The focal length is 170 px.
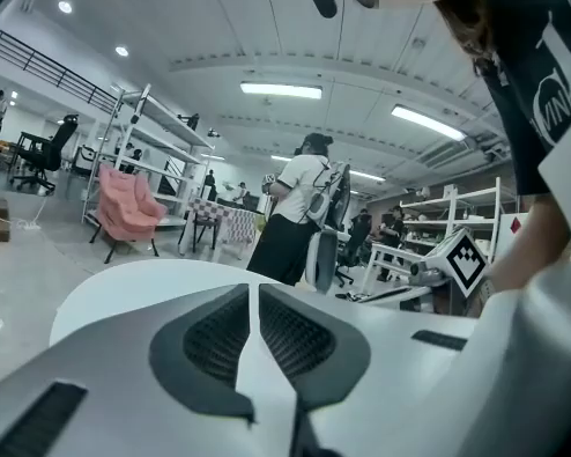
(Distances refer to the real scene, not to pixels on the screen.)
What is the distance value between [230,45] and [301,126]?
2305 mm

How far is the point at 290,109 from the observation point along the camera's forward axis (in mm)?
2919

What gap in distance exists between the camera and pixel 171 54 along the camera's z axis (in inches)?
60.16

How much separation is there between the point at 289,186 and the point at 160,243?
2058 mm

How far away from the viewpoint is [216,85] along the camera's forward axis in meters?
2.34

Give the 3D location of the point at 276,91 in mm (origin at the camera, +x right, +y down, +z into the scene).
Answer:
(-53, -1885, 1985)

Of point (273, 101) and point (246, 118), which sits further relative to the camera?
point (246, 118)

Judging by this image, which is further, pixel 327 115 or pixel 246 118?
pixel 246 118

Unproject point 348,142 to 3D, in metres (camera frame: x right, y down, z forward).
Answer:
(1.437, -1.813, 3.505)

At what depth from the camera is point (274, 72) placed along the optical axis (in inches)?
77.01

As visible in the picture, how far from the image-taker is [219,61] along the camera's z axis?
1717 millimetres

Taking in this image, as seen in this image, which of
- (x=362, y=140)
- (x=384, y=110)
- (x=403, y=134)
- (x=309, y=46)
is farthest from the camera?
(x=362, y=140)

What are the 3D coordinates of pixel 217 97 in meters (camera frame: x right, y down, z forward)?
(-1.309, -2.667, 2.756)

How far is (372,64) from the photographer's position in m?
1.53

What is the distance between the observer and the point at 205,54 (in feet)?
5.33

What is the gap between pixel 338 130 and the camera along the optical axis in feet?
11.07

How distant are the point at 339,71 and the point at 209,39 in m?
1.79

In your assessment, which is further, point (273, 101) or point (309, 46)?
point (273, 101)

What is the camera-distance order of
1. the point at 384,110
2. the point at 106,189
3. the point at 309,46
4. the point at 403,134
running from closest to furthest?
the point at 106,189, the point at 309,46, the point at 384,110, the point at 403,134

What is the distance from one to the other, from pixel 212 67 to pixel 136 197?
2173mm

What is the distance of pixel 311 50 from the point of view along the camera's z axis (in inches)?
59.13

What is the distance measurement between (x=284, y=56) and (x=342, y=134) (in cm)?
222.5

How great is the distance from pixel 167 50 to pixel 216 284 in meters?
3.38
